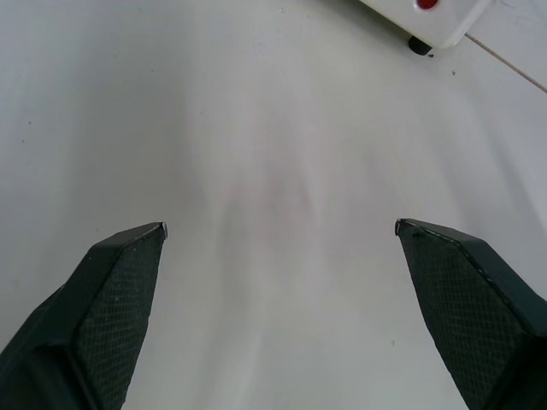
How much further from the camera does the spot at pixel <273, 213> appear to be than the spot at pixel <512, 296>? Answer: 10.7 cm.
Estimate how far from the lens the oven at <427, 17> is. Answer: 22.6 cm.
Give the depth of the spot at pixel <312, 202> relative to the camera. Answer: 17.5 cm.
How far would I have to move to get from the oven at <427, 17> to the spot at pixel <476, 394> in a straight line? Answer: 24.0 cm.
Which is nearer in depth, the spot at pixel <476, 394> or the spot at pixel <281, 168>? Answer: The spot at pixel <476, 394>.
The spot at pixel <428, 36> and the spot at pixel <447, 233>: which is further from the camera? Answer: The spot at pixel <428, 36>.
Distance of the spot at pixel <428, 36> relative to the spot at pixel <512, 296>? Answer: 23.1 cm.
